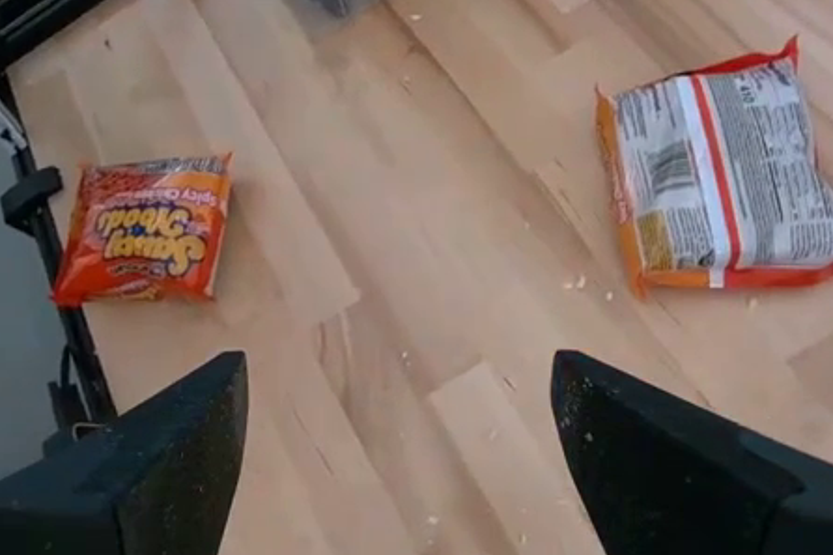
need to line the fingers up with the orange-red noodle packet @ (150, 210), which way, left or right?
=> left
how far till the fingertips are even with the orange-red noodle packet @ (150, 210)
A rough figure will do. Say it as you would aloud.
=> thirty-two centimetres
